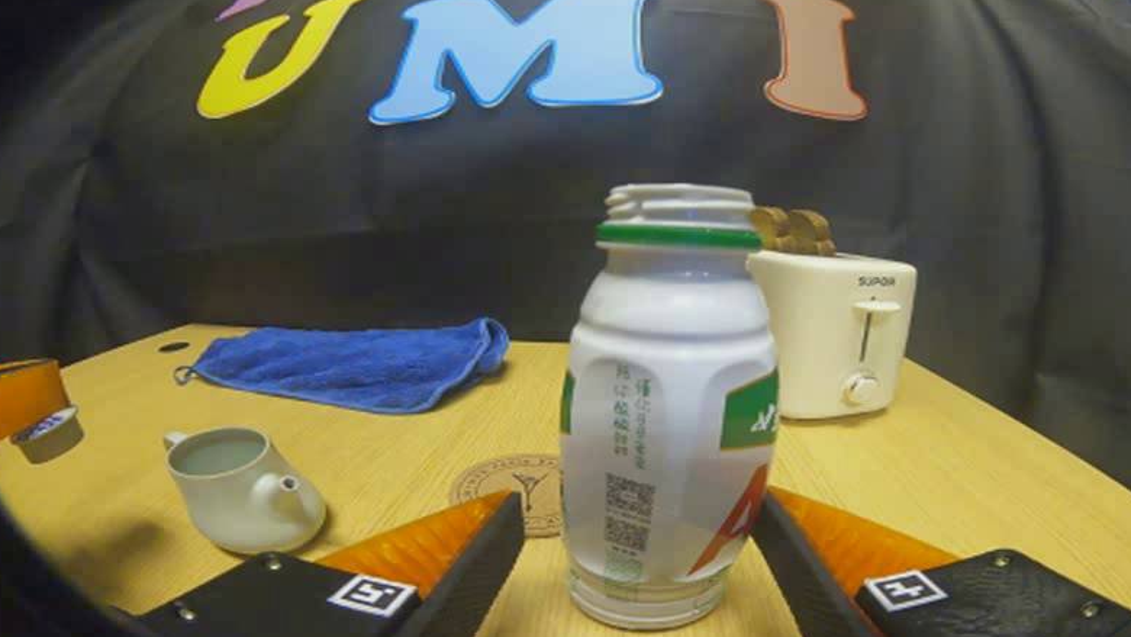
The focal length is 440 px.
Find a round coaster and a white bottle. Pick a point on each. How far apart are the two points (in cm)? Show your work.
Round coaster: pixel (524, 473), depth ≈ 27.1 cm
White bottle: pixel (672, 364), depth ≈ 10.2 cm
Offset across the image ≈ 10.8 cm
Depth offset = 27.1 − 10.2 = 16.9 cm
Straight-line distance = √(offset across the image² + depth offset²) = √(10.8² + 16.9²) = 20.1 cm
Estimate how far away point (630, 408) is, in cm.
10.8
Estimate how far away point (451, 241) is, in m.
0.508
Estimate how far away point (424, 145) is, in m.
0.456
